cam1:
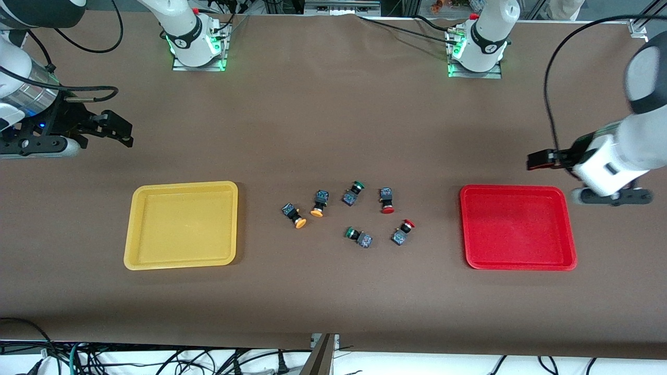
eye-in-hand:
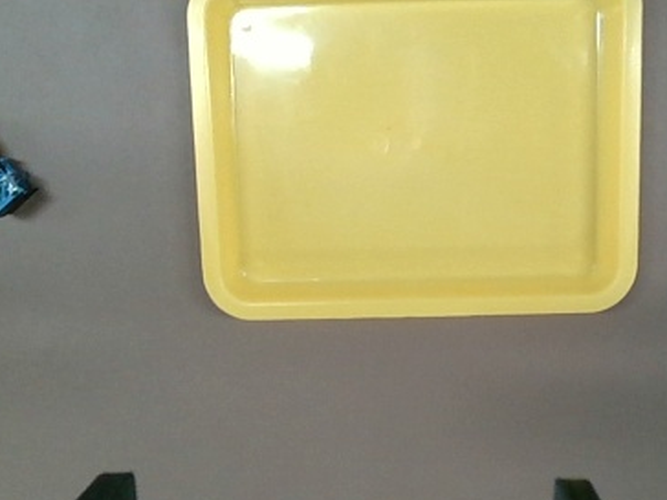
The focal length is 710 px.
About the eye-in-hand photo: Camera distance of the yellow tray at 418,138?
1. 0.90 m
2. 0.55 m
2
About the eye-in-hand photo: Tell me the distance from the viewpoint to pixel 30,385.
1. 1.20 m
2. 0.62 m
2
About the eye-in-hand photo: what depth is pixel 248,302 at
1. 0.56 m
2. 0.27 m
1
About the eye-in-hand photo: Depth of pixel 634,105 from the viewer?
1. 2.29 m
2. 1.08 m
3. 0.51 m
3
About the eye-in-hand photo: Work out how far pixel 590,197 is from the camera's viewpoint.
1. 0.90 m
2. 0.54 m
2
